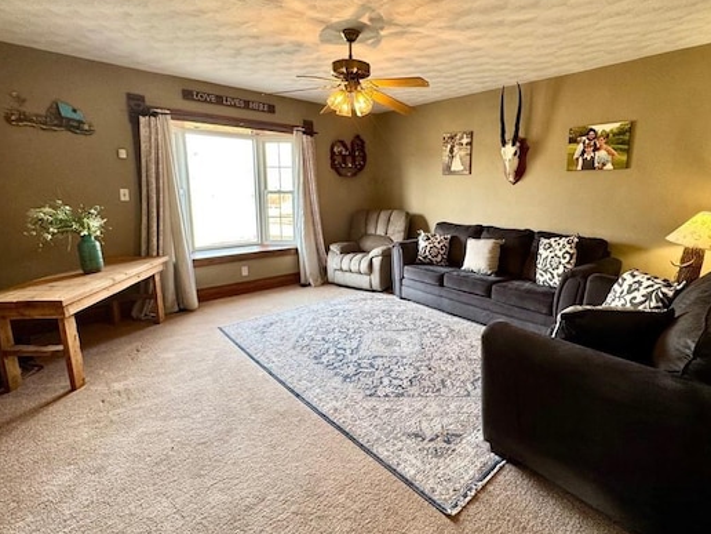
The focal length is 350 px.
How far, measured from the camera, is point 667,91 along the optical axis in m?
2.70

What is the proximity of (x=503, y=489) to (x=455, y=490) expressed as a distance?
8.6 inches

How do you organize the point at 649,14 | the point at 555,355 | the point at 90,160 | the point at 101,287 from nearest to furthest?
the point at 555,355 → the point at 649,14 → the point at 101,287 → the point at 90,160

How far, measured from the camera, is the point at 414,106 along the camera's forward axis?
4834 mm

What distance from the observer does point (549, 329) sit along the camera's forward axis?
288 centimetres

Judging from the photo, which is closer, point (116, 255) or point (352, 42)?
point (352, 42)

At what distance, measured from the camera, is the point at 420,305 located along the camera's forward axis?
13.0ft

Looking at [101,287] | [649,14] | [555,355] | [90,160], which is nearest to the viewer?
[555,355]

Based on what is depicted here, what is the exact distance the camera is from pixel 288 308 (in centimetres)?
402

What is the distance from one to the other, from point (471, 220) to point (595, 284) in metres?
2.10

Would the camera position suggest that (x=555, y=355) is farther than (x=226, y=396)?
No

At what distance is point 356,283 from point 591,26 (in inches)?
137

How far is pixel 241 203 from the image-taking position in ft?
15.8

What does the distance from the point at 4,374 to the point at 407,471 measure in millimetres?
2685

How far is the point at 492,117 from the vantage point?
397 centimetres

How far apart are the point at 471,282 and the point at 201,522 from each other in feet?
9.00

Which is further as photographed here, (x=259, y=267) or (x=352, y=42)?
(x=259, y=267)

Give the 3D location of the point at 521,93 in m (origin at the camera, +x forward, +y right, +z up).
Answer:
(3.65, 1.84, 1.91)

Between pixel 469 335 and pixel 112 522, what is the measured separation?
2.57m

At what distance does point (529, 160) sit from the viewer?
3726mm

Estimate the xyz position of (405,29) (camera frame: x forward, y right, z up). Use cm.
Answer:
(241, 37, 170)

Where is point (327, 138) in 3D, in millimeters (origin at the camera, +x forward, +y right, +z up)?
(5011, -374, 1847)

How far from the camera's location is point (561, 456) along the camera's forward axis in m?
1.41
